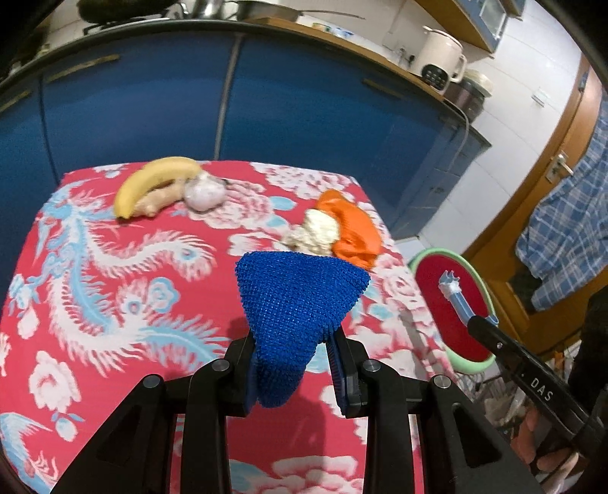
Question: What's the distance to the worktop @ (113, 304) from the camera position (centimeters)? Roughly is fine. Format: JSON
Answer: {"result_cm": 17}

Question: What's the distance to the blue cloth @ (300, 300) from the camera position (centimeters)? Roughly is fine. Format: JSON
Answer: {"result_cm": 10}

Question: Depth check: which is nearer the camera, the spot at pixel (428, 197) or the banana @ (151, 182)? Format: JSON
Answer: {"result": "banana @ (151, 182)"}

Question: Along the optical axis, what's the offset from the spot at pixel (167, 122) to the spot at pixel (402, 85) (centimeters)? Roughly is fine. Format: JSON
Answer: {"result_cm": 12}

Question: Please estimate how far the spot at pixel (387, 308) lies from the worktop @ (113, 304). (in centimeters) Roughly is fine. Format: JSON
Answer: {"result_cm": 30}

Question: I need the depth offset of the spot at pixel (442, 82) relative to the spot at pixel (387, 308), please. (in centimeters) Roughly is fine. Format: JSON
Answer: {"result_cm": 30}

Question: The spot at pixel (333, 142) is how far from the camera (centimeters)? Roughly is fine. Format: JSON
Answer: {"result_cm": 55}

